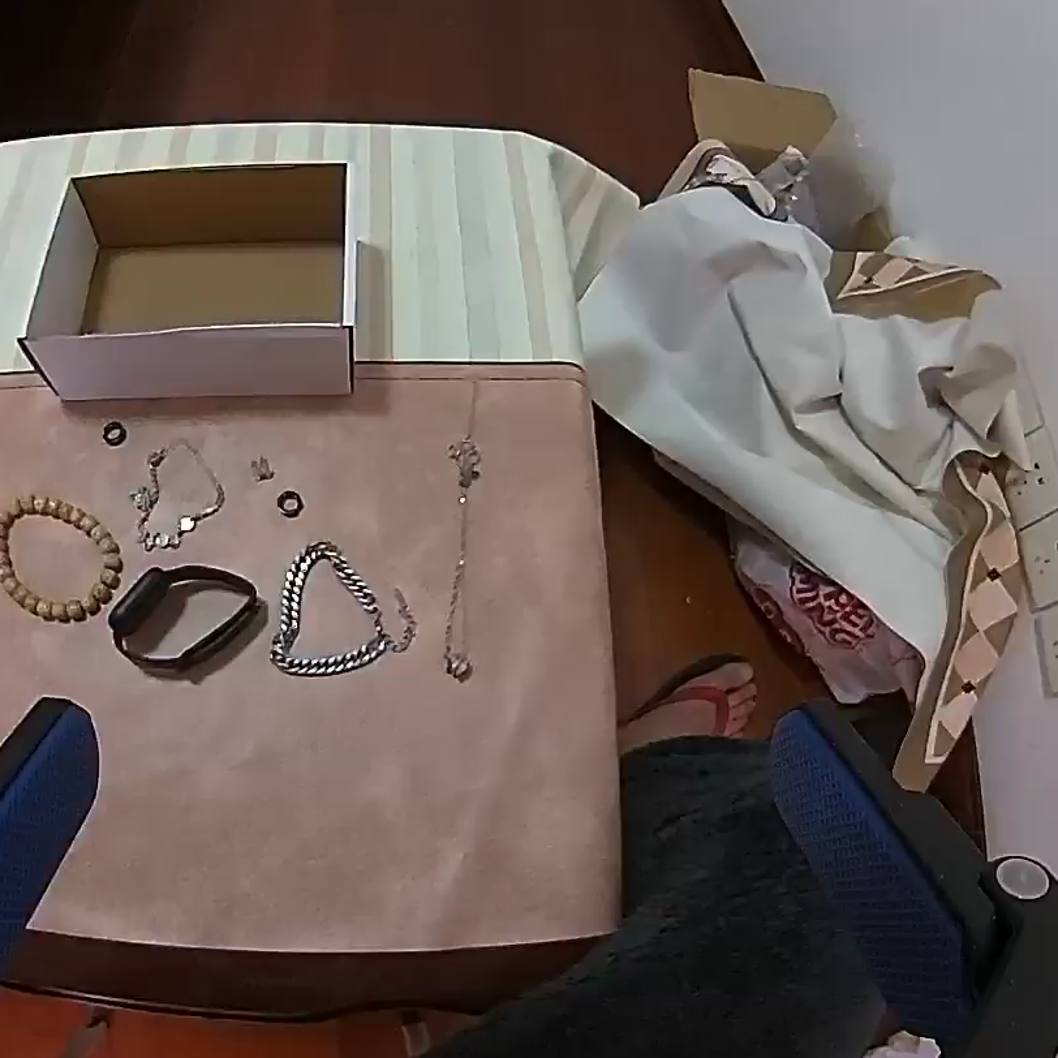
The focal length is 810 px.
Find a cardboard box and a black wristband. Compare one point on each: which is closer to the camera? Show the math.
Cardboard box: at (183, 280), depth ≈ 48.5 cm
Black wristband: at (154, 586), depth ≈ 38.0 cm
Depths: 38.0 < 48.5
Closer to the camera: black wristband
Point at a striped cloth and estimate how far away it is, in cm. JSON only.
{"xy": [487, 233], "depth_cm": 52.0}
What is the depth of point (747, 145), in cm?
92.3
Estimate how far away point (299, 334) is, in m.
0.403
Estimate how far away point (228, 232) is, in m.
0.490
